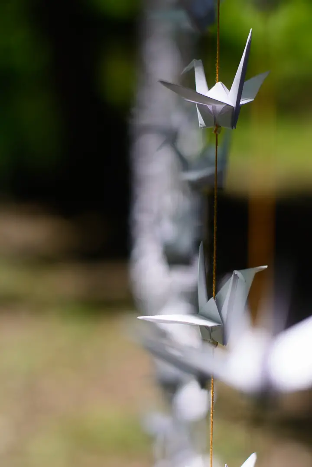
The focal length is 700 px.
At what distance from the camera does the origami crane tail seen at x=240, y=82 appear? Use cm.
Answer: 41.8cm
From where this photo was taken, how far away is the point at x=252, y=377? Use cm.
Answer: 45.3cm
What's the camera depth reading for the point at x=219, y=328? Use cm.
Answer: 43.8cm
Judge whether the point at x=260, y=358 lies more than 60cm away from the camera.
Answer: No
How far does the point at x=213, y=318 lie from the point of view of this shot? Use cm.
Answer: 44.1cm
